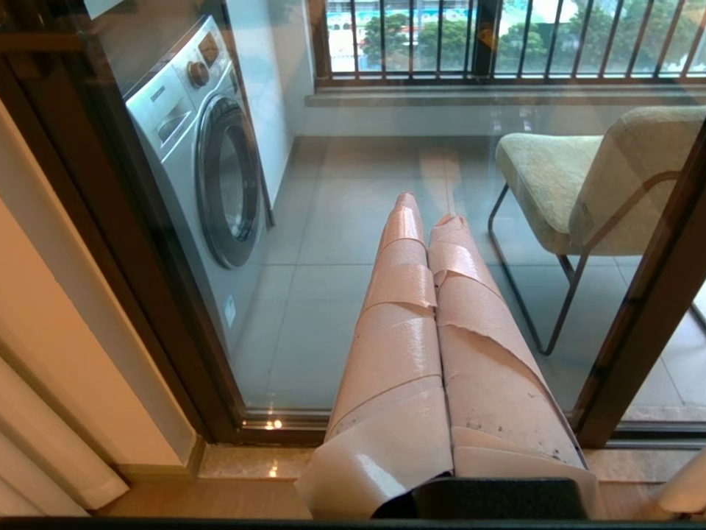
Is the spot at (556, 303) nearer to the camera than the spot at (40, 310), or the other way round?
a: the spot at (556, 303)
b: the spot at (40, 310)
b
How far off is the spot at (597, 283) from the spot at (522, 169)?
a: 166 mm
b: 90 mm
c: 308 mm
c
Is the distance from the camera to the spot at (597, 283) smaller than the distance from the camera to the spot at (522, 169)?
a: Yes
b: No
b
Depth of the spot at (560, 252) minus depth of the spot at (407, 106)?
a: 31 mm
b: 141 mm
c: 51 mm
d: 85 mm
b
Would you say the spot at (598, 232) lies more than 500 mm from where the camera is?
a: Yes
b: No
a
